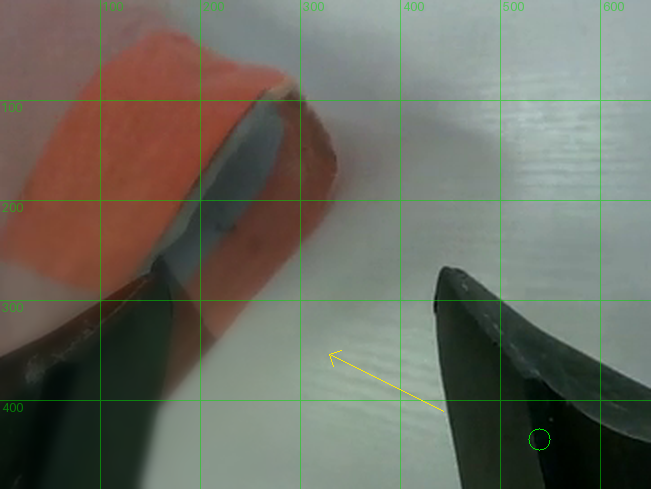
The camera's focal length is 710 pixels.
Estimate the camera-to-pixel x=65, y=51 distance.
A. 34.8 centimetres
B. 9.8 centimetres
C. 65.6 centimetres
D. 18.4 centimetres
D
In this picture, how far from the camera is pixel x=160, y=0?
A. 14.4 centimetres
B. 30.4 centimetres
B
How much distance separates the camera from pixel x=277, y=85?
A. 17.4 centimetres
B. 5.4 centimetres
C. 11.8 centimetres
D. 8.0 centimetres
A
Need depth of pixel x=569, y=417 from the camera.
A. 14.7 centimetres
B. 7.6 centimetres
B
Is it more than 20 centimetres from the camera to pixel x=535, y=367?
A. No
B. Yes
A
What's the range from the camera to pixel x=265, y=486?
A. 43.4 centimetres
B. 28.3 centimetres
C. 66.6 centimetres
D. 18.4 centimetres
B
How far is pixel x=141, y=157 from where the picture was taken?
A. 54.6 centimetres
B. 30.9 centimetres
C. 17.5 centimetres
C
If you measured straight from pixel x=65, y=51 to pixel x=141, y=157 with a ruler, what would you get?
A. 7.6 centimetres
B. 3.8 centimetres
B
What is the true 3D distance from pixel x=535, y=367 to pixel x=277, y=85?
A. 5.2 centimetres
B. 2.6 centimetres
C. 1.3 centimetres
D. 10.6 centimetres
D
